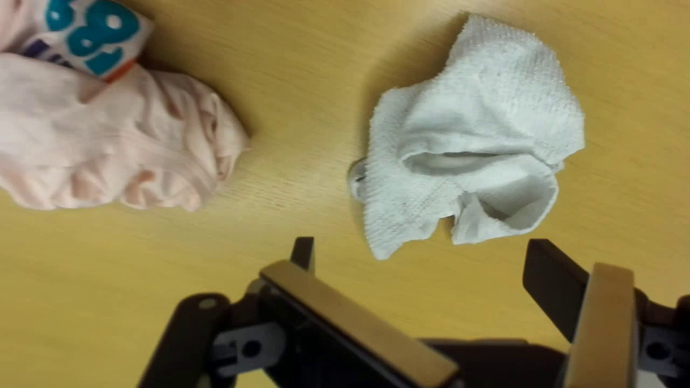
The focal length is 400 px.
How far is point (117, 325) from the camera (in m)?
0.48
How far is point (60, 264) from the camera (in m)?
0.43
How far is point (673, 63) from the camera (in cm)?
31.2
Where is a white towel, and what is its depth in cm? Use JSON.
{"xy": [485, 108], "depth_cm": 29.4}
